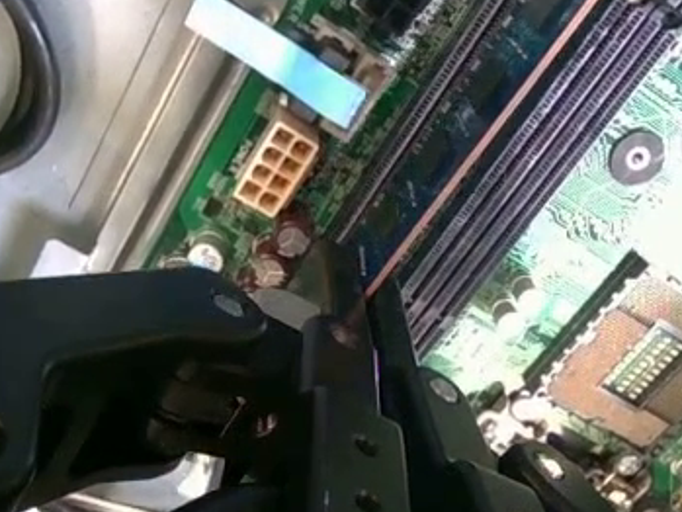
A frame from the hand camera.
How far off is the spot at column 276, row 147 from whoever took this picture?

6.1 in

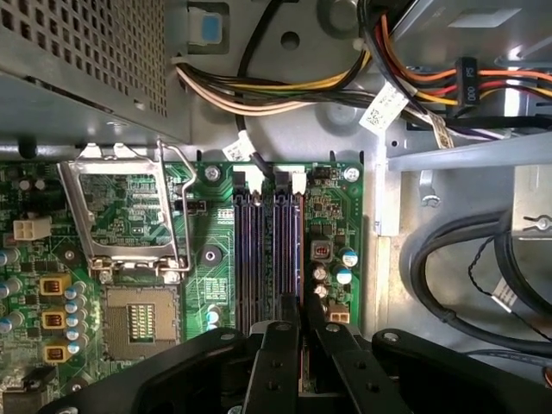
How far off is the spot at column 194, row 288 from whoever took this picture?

7.2 in

